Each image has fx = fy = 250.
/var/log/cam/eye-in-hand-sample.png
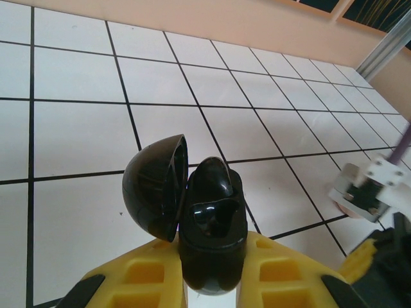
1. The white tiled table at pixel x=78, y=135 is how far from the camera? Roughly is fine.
26 centimetres
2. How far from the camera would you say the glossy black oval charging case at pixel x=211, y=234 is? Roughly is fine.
7 centimetres
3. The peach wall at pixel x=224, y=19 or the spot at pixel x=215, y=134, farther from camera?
the peach wall at pixel x=224, y=19
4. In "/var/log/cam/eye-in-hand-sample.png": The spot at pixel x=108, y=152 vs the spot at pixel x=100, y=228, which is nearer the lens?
the spot at pixel x=100, y=228
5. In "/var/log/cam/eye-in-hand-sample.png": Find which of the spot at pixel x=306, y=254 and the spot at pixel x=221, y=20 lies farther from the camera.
the spot at pixel x=221, y=20
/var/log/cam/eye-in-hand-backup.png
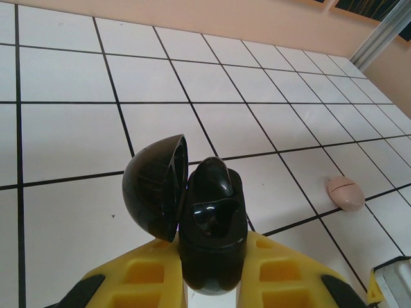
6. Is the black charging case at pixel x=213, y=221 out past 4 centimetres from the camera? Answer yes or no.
yes
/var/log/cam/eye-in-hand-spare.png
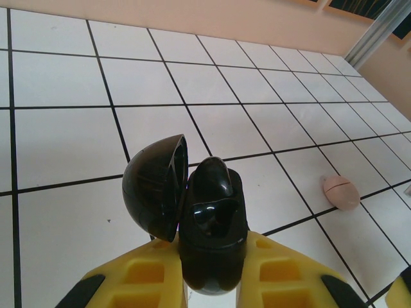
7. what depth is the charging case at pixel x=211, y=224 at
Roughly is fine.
8 centimetres
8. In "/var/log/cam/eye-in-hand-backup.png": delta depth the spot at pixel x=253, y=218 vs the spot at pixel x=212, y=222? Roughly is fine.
20 centimetres
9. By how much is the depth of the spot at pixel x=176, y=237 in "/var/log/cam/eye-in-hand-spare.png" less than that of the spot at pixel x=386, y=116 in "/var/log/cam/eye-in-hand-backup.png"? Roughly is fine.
50 centimetres
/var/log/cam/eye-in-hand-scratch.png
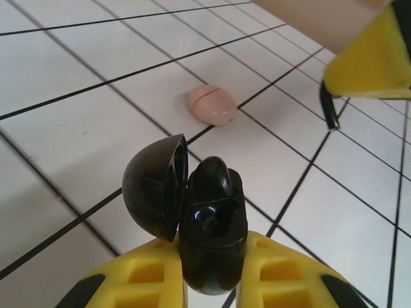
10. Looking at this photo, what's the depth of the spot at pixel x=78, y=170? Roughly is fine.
18 centimetres
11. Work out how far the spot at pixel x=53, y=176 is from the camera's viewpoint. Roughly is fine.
17 centimetres
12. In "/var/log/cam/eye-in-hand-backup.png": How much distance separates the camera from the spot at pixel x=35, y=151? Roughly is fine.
23 centimetres
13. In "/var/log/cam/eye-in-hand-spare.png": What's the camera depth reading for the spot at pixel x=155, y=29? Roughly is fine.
46 centimetres
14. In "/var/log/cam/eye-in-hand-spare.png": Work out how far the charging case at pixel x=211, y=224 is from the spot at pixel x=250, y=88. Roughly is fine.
41 centimetres
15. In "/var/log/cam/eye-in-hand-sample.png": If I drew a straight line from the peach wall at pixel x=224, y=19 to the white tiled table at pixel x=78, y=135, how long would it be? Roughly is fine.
38 centimetres
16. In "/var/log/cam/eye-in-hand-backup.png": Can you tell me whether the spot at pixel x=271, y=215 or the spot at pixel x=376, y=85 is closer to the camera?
the spot at pixel x=271, y=215
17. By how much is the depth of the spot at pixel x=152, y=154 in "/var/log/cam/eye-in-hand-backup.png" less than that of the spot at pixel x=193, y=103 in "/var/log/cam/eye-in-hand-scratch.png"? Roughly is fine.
16 centimetres
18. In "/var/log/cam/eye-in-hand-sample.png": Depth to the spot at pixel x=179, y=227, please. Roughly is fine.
7 centimetres
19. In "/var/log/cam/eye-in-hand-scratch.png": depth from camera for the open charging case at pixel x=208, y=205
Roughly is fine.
8 centimetres
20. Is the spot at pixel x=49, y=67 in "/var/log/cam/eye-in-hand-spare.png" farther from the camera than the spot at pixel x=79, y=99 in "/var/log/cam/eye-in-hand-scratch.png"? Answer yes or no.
yes
